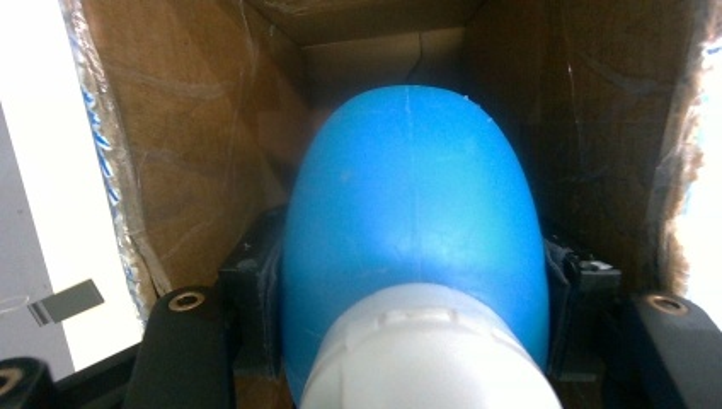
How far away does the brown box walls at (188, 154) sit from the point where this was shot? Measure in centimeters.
The depth is 8.7 centimeters.
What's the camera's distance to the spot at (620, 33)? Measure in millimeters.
Looks like 73 millimeters.
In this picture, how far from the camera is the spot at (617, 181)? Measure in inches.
Roughly 3.0 inches.
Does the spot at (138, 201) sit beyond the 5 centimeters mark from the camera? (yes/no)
yes
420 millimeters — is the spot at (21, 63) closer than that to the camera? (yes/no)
yes
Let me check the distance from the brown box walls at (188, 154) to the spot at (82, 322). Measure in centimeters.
They're about 28.1 centimeters apart.
